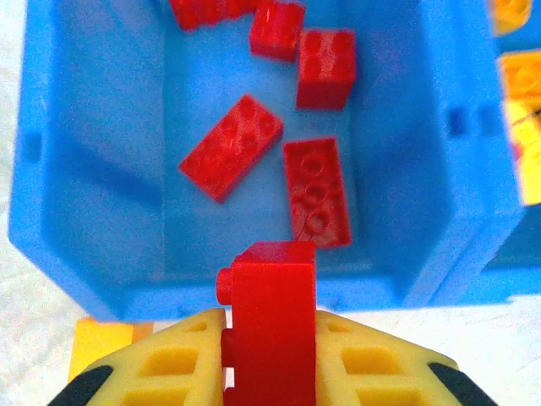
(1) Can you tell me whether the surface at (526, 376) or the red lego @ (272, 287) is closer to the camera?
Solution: red lego @ (272, 287)
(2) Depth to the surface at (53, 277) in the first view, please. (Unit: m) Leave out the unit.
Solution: 0.121
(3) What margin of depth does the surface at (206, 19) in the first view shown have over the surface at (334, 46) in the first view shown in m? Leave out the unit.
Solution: 0.038
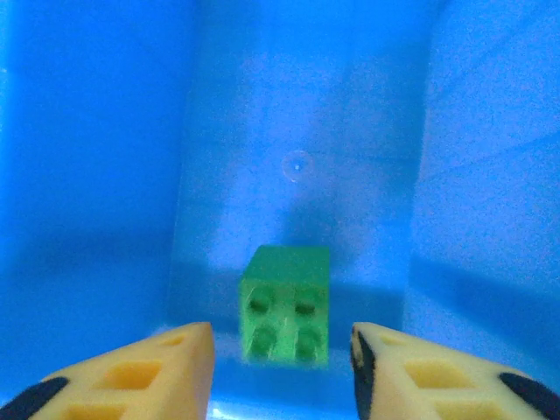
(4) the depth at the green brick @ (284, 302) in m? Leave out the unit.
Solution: 0.110
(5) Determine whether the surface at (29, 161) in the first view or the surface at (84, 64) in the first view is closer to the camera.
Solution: surface at (29, 161) in the first view
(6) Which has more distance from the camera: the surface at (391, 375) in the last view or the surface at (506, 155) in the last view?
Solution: surface at (506, 155) in the last view
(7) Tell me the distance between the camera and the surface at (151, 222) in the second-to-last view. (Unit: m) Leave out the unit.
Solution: 0.196
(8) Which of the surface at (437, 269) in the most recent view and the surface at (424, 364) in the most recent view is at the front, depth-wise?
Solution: surface at (424, 364) in the most recent view
